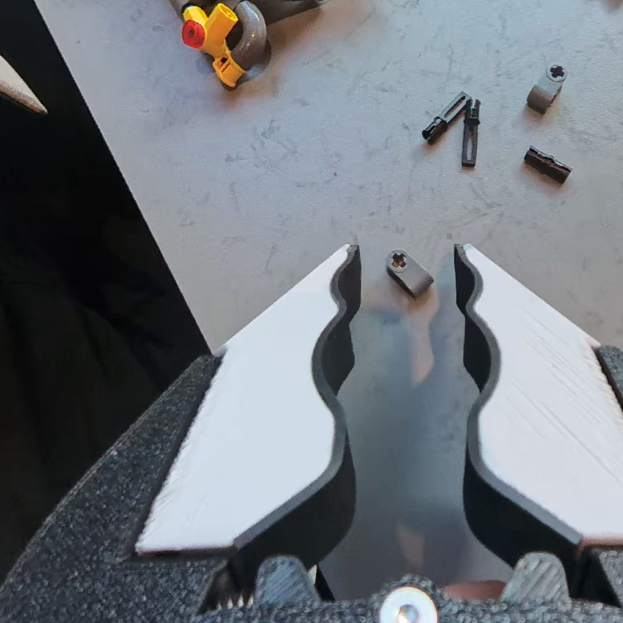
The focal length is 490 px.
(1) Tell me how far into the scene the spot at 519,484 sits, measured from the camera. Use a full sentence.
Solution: The spot at 519,484 has a depth from the camera of 6.5 cm.
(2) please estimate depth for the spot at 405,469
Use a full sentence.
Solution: Seen from the camera, the spot at 405,469 lies at a depth of 14.1 cm.
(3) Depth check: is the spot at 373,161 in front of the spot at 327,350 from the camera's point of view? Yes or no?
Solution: No.
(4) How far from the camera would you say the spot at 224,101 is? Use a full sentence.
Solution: The image puts the spot at 224,101 at a depth of 18.2 cm.
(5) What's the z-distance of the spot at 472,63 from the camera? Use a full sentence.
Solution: Relative to the camera, the spot at 472,63 sits at a depth of 16.8 cm.
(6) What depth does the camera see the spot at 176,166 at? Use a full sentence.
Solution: As far as I can tell, the spot at 176,166 is 17.9 cm from the camera.
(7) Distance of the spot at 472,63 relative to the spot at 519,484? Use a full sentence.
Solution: From the spot at 519,484 to the spot at 472,63 it is 15.6 cm.
